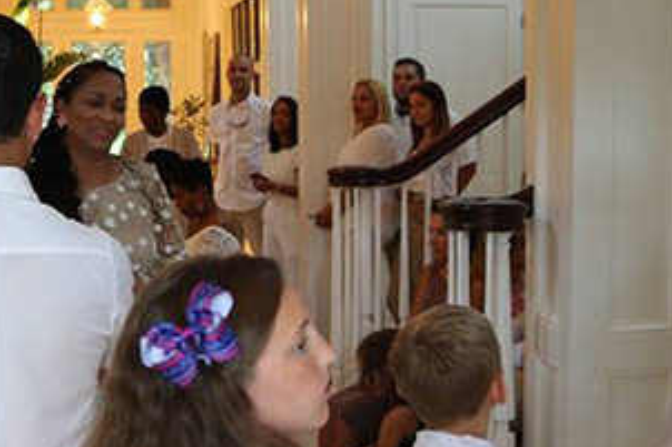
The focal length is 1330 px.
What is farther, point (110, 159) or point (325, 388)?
point (110, 159)

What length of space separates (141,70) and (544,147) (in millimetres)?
17013

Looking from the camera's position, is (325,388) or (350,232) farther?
(350,232)

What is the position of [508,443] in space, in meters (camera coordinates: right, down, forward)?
(0.46, 0.59, 3.58)

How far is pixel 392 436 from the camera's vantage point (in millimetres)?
3555

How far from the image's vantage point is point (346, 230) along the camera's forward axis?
5.27m

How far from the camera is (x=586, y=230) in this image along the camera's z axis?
3295 mm

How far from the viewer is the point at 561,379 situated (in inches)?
132

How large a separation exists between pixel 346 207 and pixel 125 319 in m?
3.64

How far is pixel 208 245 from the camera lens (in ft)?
13.3

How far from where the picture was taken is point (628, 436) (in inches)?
133

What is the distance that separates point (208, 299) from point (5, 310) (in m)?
0.37

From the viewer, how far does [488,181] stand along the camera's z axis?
30.0 ft

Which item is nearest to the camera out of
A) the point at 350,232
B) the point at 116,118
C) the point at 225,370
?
the point at 225,370

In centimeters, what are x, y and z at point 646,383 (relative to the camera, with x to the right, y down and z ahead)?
(77, 40, 336)

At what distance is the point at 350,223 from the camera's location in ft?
17.1

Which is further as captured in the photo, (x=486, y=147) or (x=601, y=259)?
(x=486, y=147)

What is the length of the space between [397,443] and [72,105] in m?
1.25

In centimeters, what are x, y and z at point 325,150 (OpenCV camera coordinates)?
(-6, -40, 728)

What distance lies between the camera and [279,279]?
5.20 ft

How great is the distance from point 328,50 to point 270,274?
5.73 m

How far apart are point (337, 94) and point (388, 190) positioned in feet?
6.83

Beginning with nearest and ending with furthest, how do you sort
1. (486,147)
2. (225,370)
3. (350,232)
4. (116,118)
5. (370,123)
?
(225,370) < (116,118) < (350,232) < (370,123) < (486,147)
